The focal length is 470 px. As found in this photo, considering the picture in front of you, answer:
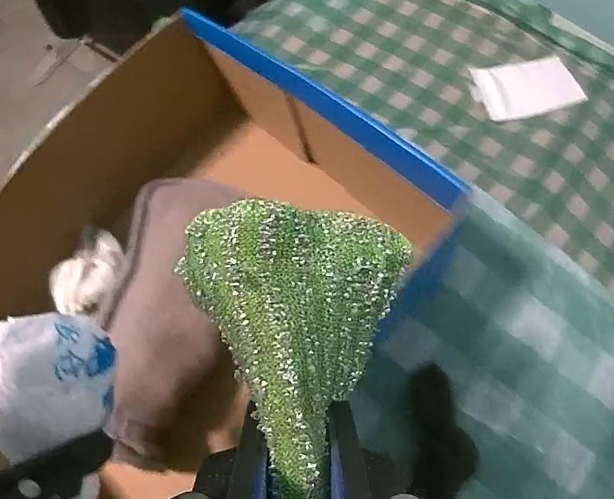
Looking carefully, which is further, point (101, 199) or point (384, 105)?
point (384, 105)

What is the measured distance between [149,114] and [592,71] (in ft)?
2.46

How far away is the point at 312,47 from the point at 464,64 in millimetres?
278

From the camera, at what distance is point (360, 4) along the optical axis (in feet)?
2.75

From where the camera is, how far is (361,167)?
0.879 feet

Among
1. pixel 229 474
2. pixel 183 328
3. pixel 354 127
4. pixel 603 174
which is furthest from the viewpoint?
pixel 603 174

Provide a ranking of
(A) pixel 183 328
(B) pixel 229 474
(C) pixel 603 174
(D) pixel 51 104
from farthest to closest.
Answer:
(D) pixel 51 104 → (C) pixel 603 174 → (A) pixel 183 328 → (B) pixel 229 474

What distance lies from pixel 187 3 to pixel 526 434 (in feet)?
3.44

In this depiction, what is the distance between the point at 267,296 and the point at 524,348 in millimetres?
227

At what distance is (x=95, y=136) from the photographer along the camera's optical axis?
0.29m

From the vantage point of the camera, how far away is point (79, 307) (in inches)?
11.88

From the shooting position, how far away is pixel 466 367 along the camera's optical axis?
275 millimetres

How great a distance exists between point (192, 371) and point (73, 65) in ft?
5.49

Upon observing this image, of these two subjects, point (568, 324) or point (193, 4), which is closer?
point (568, 324)

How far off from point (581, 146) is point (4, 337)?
2.522 ft

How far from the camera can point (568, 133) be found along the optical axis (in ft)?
2.15

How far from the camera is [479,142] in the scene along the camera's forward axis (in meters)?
0.70

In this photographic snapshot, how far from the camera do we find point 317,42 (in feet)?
2.71

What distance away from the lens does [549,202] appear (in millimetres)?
623

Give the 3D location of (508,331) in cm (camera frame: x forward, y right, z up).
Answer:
(27.7, 12.9, -5.0)

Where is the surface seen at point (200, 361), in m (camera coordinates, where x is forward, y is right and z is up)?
(0.262, -0.062, -0.064)

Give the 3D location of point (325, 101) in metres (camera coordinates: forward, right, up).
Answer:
(0.231, 0.010, 0.076)
